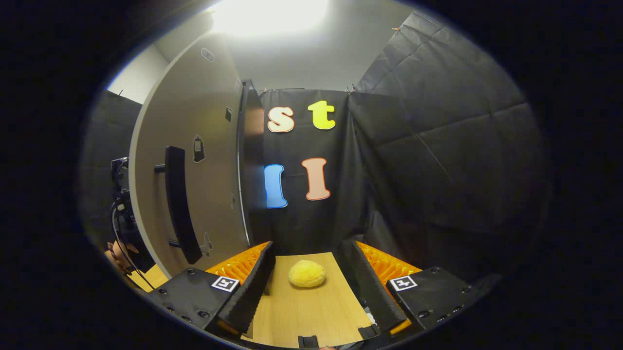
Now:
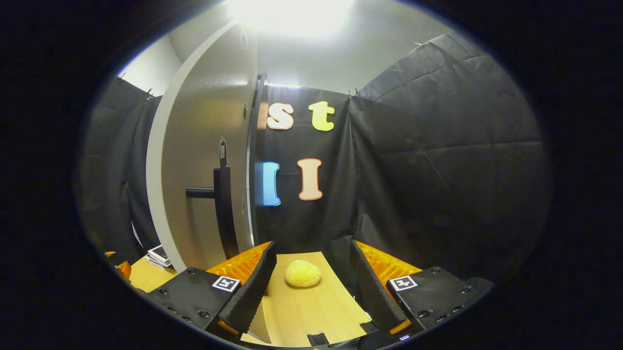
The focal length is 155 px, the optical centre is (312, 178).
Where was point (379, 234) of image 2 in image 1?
[390, 231]
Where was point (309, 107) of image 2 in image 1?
[309, 107]
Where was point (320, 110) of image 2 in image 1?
[320, 109]
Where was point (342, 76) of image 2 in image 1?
[338, 74]
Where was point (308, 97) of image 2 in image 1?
[307, 98]
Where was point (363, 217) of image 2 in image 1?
[374, 215]
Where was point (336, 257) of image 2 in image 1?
[346, 257]
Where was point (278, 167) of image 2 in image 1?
[283, 169]
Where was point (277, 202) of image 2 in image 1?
[284, 204]
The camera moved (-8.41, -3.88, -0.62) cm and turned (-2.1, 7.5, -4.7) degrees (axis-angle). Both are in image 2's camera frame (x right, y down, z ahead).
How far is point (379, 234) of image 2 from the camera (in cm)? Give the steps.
Match in image 1: (390, 231)
Lens distortion: too large to triangulate
Estimated depth: about 70.6 cm
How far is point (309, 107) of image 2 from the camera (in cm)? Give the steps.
Match in image 1: (309, 107)
Lens distortion: too large to triangulate
Estimated depth: about 90.6 cm
